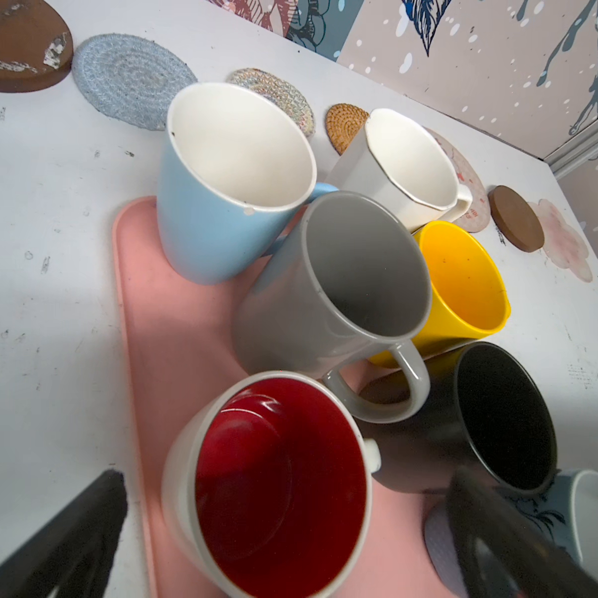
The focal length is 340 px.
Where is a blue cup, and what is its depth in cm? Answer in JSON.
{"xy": [237, 171], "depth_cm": 23.6}
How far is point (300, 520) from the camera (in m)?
0.186
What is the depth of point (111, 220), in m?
0.243
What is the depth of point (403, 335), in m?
0.159
